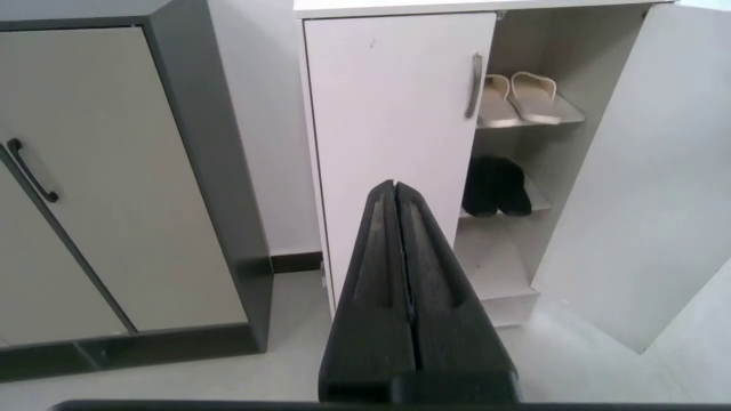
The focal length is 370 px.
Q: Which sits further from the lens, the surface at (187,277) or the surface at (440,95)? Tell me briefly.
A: It's the surface at (187,277).
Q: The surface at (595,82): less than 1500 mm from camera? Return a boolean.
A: true
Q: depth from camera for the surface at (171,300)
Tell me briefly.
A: It's roughly 734 mm from the lens.
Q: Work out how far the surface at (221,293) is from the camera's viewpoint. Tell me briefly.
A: I'd estimate 739 mm.
